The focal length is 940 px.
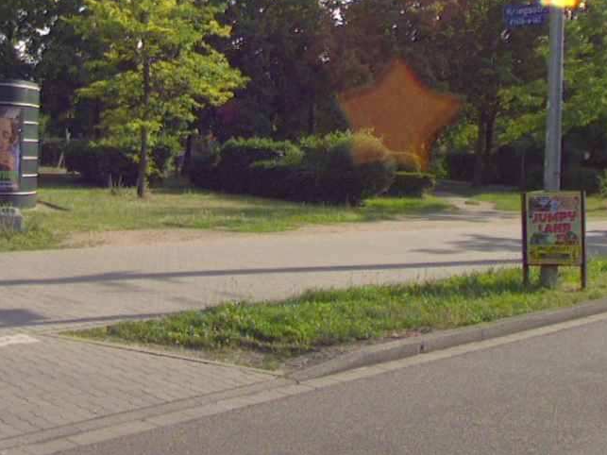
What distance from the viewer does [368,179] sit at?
28.7m

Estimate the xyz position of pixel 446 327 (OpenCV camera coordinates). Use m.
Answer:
(1.18, 0.82, 8.65)

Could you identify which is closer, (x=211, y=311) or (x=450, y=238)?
(x=211, y=311)

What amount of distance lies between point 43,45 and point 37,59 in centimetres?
148

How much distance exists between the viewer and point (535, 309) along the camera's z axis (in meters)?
9.93

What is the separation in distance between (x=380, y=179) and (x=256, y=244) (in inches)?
579

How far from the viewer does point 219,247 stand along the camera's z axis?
13733 mm

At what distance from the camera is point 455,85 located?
51.1 meters

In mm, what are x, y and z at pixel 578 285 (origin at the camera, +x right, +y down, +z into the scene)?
(3143, 640, 12140)

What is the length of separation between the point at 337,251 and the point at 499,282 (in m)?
3.08

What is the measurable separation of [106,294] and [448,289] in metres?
3.83

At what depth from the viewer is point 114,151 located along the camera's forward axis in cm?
3378

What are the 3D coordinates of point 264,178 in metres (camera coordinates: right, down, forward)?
(-1.36, -1.59, 32.64)

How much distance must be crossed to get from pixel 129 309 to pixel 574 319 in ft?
14.7

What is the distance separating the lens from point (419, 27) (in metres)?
49.9

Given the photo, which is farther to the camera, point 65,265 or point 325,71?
point 325,71

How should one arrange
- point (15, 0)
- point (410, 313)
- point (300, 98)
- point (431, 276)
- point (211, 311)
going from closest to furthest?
point (211, 311)
point (410, 313)
point (431, 276)
point (15, 0)
point (300, 98)

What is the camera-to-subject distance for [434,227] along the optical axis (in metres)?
19.7

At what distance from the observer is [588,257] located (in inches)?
603

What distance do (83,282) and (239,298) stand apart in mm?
1794

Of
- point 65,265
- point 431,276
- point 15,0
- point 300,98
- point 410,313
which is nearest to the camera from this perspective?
point 410,313

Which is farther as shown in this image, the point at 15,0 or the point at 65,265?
the point at 15,0

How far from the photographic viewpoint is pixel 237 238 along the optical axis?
594 inches
